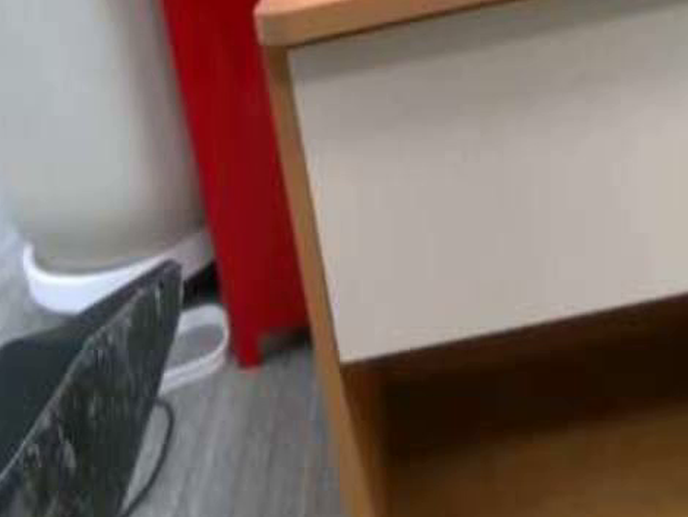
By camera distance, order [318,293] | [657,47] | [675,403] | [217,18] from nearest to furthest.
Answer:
[657,47], [318,293], [675,403], [217,18]

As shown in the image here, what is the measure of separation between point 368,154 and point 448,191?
0.047m

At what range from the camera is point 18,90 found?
997 millimetres

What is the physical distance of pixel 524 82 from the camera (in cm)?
36.5

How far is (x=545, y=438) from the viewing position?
2.211 ft

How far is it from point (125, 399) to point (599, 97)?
0.319 meters

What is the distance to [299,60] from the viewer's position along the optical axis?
0.364 m

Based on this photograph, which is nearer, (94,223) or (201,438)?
(201,438)

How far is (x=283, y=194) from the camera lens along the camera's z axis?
949mm

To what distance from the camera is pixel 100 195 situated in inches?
41.21

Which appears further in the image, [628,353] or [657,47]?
[628,353]

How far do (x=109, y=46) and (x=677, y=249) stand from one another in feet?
2.635

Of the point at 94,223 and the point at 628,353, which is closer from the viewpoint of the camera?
the point at 628,353

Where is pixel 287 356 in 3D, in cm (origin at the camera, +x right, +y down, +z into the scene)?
(-7.7, 10.3, 101.8)

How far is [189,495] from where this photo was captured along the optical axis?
0.844 m

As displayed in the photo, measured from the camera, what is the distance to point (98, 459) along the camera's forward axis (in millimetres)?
97

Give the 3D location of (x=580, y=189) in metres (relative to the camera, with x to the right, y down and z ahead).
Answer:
(0.131, -0.029, 0.385)

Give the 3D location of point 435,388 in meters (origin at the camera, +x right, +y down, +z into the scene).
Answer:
(0.101, 0.106, 0.771)

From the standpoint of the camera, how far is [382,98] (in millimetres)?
370

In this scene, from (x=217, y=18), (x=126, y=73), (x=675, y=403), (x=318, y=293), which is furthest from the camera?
(x=126, y=73)

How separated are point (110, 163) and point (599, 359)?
688mm

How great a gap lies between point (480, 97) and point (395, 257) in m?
0.082

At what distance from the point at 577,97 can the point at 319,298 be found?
0.538 feet
